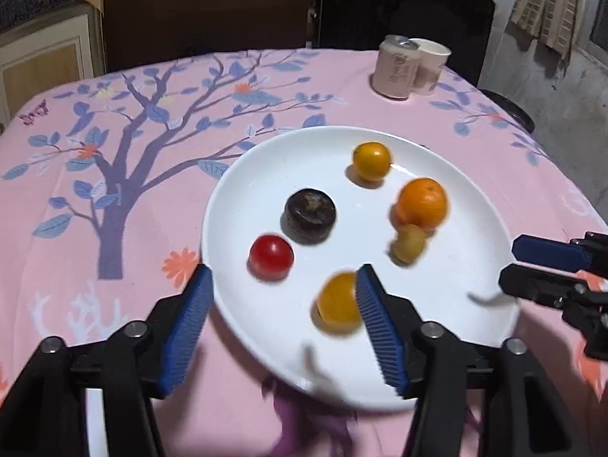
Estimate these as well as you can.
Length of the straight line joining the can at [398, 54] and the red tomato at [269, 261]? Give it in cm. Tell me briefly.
35.6 centimeters or so.
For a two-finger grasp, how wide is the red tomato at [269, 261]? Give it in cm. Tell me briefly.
Probably around 2.9 centimeters.
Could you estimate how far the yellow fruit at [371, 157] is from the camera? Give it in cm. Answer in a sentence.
I'd estimate 26.6 centimeters.
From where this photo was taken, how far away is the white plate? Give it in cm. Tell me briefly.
21.4 centimeters.
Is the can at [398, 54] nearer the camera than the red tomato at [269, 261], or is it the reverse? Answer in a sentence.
It looks like the red tomato is nearer.
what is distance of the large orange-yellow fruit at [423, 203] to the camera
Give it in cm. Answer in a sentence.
That's 22.5 centimeters.
